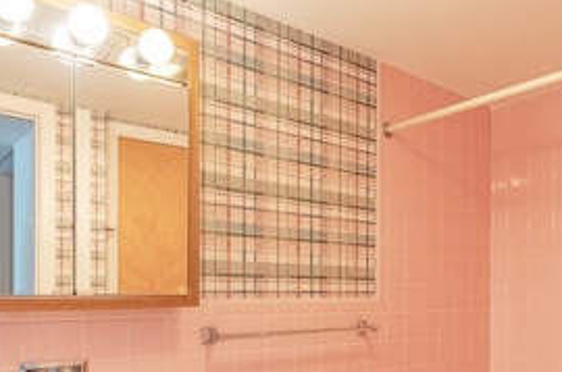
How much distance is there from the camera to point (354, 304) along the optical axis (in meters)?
1.83

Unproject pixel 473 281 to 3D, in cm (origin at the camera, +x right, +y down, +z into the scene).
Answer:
(89, 45, 227)

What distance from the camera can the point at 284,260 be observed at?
5.58 feet

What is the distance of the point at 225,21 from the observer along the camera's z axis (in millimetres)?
1721

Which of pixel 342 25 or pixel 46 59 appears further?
pixel 342 25

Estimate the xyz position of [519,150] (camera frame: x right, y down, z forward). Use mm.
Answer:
(1096, -146, 2346)

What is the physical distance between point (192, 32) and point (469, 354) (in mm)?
1700

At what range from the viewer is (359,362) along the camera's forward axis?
5.88 feet

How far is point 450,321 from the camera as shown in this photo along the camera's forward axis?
213 centimetres

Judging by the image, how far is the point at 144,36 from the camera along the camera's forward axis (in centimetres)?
149

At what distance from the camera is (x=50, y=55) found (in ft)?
4.51

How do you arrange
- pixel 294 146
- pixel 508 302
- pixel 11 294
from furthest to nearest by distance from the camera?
1. pixel 508 302
2. pixel 294 146
3. pixel 11 294

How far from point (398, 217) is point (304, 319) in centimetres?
61

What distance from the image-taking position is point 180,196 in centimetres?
147

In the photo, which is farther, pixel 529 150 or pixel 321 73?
pixel 529 150

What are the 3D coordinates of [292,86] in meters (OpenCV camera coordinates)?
(0.05, -0.31, 1.83)

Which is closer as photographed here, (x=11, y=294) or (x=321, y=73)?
(x=11, y=294)

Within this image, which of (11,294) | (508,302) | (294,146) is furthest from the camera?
(508,302)

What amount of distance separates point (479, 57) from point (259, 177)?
1005 millimetres

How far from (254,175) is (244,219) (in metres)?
0.15

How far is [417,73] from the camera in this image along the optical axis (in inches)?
86.9

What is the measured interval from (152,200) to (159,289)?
239 mm

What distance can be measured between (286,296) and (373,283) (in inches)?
16.1
